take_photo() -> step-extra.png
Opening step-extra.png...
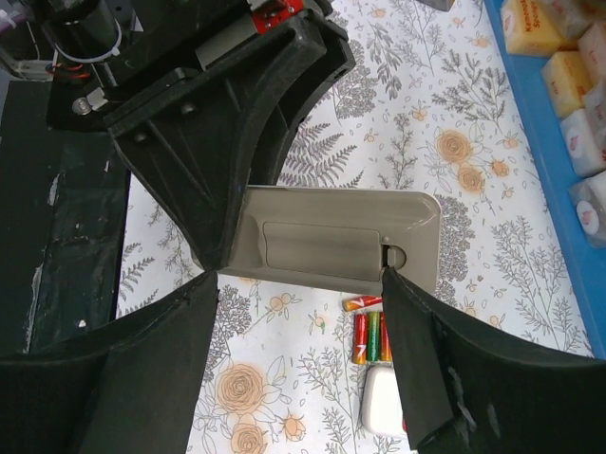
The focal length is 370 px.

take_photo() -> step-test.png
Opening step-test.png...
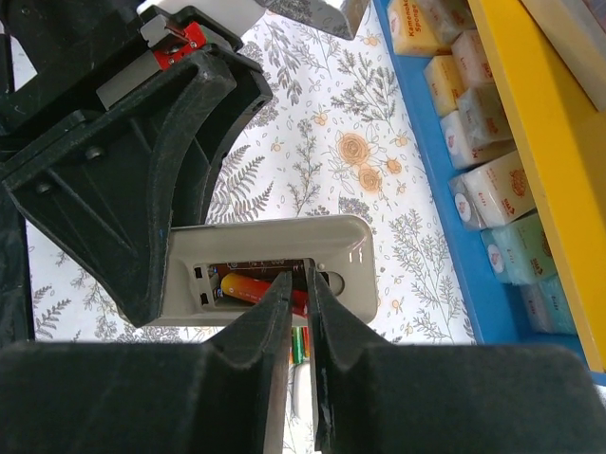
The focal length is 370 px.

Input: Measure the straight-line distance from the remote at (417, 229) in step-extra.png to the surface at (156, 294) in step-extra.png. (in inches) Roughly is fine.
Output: about 10 inches
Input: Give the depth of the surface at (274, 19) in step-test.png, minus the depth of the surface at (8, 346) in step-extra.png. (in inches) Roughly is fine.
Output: 5 inches
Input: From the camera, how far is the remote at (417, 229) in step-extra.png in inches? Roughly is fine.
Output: about 6 inches
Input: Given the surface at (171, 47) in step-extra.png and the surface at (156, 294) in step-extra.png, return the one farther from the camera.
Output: the surface at (156, 294) in step-extra.png
